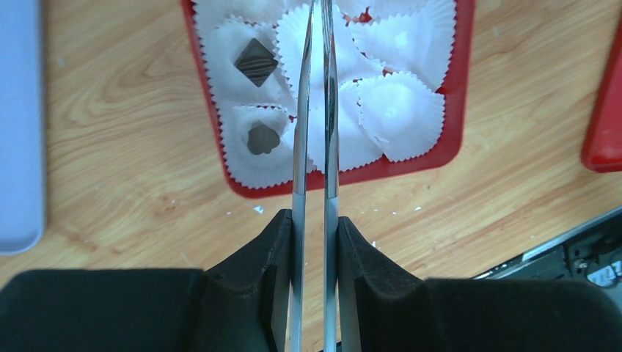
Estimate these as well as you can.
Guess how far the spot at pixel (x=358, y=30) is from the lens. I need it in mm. 231 mm.
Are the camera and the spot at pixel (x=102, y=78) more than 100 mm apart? Yes.
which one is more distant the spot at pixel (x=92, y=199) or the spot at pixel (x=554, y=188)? The spot at pixel (x=554, y=188).
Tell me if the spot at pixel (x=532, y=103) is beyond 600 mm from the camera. No.
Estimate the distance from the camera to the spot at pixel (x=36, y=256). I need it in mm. 294 mm.
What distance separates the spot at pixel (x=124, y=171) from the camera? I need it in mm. 272 mm.
